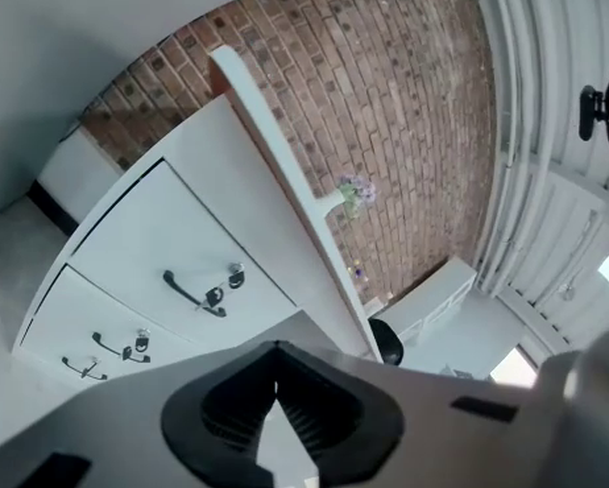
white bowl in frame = Nope.
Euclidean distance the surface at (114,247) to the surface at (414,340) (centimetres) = 264.9
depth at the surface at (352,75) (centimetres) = 63.6
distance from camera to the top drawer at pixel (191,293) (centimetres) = 23.5
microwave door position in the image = Not visible.
